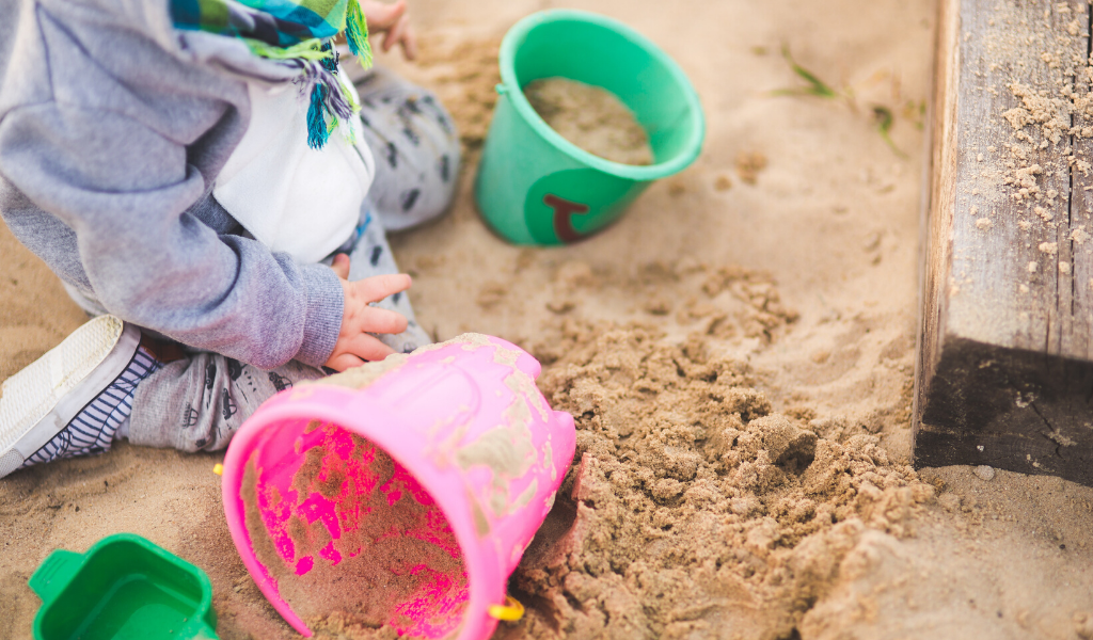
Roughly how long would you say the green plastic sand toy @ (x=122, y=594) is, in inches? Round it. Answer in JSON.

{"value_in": 4}

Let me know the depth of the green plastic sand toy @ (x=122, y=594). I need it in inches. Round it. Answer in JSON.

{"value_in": 19}

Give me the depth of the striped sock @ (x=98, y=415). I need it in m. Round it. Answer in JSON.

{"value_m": 0.53}

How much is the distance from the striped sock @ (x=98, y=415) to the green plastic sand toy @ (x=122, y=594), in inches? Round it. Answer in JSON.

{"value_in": 4}

